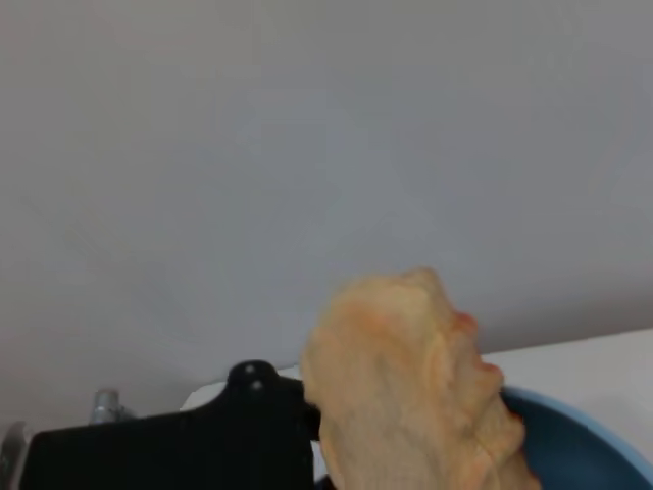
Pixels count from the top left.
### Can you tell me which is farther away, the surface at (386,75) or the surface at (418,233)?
The surface at (418,233).

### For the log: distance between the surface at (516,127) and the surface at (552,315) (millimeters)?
179 millimeters.

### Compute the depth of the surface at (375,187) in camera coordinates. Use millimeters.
424 millimeters.

